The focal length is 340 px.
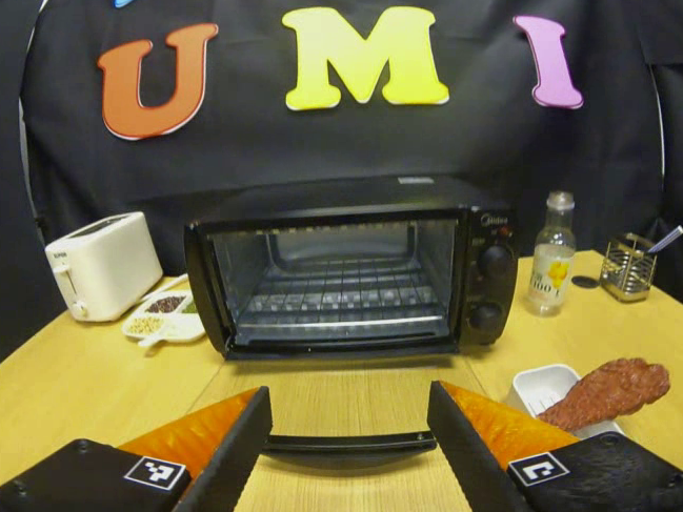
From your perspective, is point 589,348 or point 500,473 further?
point 589,348

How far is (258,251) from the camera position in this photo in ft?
1.500

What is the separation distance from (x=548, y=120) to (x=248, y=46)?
2.147ft

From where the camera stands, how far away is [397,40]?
0.544m

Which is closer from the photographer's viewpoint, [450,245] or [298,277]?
[450,245]

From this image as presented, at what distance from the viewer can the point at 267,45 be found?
52.9 cm

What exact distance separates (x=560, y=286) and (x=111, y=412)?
1.826 ft

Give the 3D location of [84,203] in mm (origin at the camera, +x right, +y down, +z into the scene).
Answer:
(-581, -130, 588)

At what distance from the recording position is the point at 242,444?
0.101 m

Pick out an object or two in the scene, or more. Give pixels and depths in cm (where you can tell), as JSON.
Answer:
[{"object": "glass bottle", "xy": [553, 256]}, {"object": "wire utensil holder", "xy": [626, 269]}, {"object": "white toaster", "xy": [102, 264], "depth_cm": 41.6}, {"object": "electric oven", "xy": [349, 269], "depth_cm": 49.3}, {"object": "wooden table", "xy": [660, 327]}]

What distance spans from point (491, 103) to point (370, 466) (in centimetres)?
70.8

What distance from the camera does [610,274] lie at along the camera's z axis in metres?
0.405

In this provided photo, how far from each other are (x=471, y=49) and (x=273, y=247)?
612 mm

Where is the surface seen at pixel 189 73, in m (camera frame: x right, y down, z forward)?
(-0.306, -0.410, 0.526)

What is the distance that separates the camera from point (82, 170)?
1.825 ft

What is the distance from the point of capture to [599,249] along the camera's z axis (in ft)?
2.221

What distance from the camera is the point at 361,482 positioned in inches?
8.01

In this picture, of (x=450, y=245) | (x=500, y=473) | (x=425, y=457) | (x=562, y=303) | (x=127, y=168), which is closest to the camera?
(x=500, y=473)
